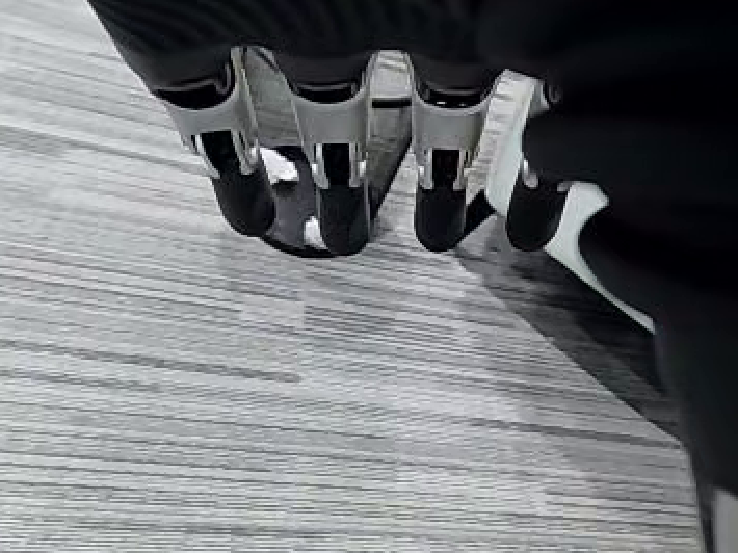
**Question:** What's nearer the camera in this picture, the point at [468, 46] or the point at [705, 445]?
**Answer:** The point at [705, 445] is the nearer one.

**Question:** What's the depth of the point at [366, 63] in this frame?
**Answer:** I'd estimate 153 mm.

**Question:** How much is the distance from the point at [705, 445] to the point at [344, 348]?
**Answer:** They're about 577 mm apart.

